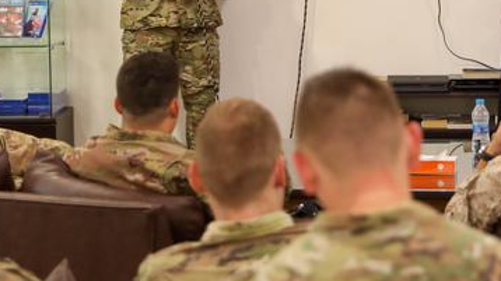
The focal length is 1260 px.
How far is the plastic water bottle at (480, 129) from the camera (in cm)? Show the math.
Edges: (478, 97), (478, 155)
True size ≈ 23.8 cm
Size in pixels = 155 − 97 = 58 px
Depth = focal length × true size ÷ size in pixels = 1260 × 23.8 ÷ 58 = 517.0 cm
